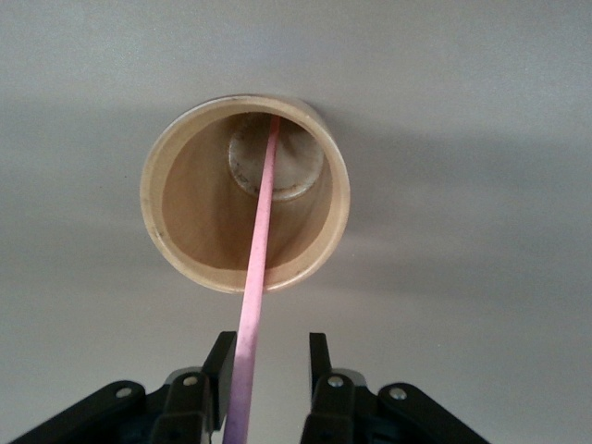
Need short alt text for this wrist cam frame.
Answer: Pink stick in a tan cup
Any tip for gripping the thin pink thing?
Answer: Pinch gently, keep it aligned
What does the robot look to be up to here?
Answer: It seems to be putting a thin stick into a cup or taking it out.
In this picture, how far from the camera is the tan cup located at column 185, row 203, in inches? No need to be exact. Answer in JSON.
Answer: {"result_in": 7}
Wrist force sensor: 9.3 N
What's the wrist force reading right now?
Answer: The wrist force sensor reads 9.3 N.
